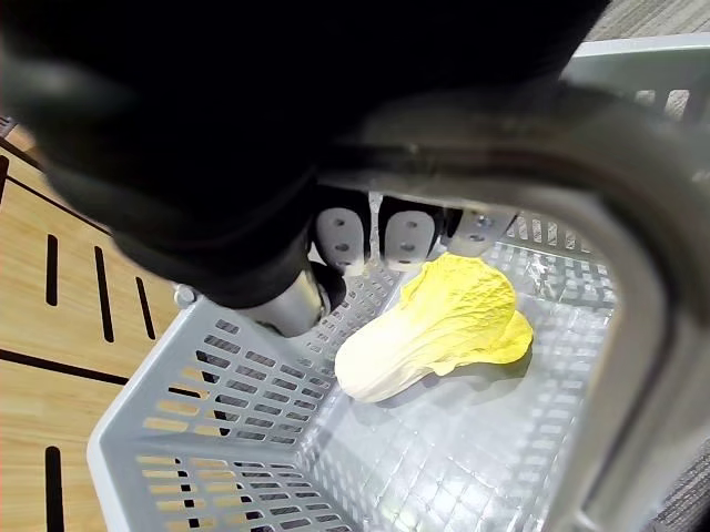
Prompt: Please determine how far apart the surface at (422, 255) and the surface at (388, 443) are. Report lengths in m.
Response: I'd say 0.267 m.

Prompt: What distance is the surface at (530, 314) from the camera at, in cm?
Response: I'd say 30.2 cm.

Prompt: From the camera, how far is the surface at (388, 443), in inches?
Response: The depth is 12.4 in.

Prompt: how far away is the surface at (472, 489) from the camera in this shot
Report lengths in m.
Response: Somewhere near 0.273 m.

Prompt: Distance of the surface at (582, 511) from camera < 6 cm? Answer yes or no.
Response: No.

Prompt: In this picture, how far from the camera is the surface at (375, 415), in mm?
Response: Roughly 329 mm from the viewpoint.

